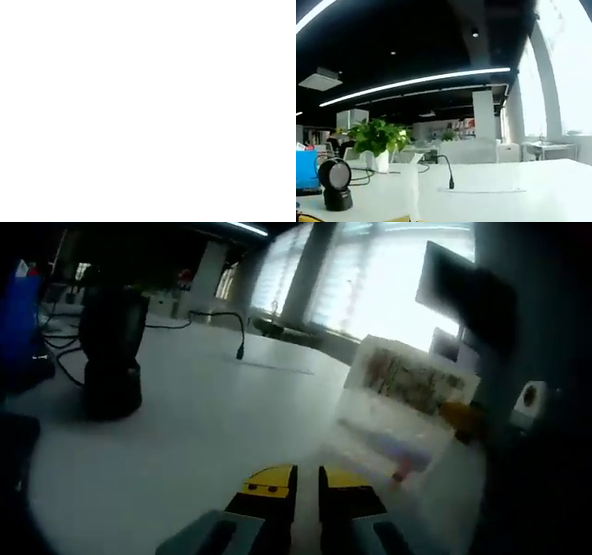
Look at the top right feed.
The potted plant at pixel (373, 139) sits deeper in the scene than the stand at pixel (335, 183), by 0.53 metres.
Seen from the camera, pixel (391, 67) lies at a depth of 3.65 metres.
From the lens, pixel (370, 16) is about 2.12 metres away.
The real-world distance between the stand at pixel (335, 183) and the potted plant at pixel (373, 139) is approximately 0.55 metres.
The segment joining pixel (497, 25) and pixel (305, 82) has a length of 4.39 metres.
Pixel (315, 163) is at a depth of 0.57 metres.
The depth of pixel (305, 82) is 3.15 metres.
